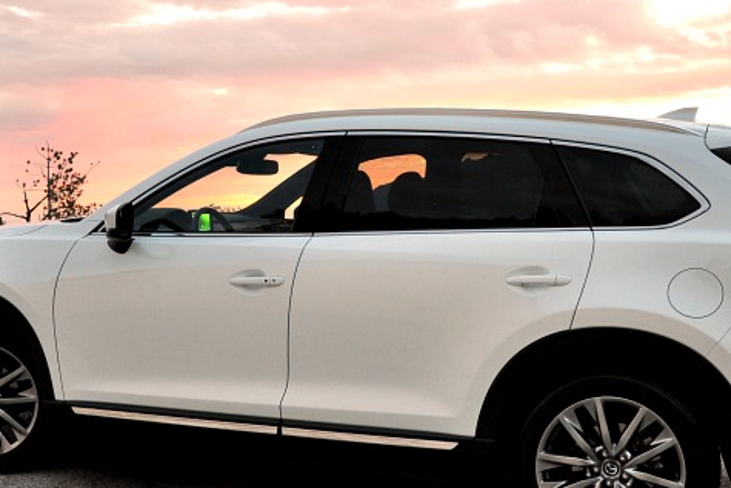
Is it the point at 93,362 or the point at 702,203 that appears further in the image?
the point at 93,362

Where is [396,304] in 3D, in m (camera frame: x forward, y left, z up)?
(4.66, -0.13, -0.24)

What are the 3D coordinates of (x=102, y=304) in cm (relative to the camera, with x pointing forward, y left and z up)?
(529, 120, -27)

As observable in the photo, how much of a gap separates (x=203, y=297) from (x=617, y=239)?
5.89ft

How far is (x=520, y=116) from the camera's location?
485 centimetres

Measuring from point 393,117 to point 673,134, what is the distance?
3.93 feet

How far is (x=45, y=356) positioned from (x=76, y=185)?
27.3 metres

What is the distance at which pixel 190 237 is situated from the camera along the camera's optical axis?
16.9ft

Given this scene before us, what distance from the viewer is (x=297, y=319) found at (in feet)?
15.9

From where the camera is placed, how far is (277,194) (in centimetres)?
505

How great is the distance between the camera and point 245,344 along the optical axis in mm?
4946

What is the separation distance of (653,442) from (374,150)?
1.67 metres

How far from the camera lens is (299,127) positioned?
5.10 meters

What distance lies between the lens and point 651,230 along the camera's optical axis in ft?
14.5

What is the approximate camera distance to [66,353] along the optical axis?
539 cm

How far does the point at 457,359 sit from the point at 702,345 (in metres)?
0.95

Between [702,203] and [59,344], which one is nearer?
[702,203]

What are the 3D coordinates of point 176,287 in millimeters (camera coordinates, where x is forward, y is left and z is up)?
(5088, 832, -189)

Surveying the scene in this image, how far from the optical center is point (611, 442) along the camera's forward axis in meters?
4.43

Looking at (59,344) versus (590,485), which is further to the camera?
(59,344)

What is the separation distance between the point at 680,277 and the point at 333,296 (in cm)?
140
